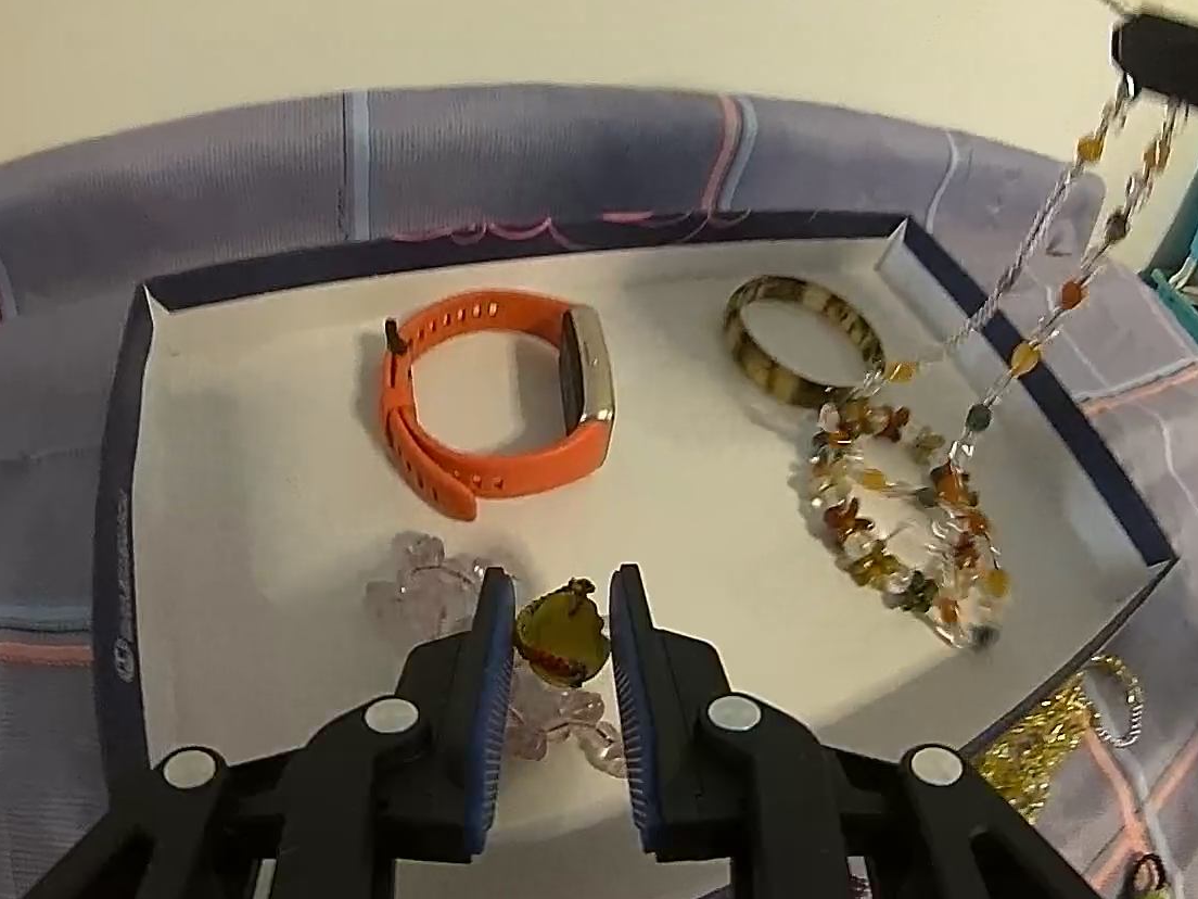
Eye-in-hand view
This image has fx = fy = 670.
[request] Identify whichever of the amber pendant and the orange watch lies farther from the camera.
[reply] the orange watch
[request] Judging by the image, how wide do you think the orange watch is?
[reply] 6 cm
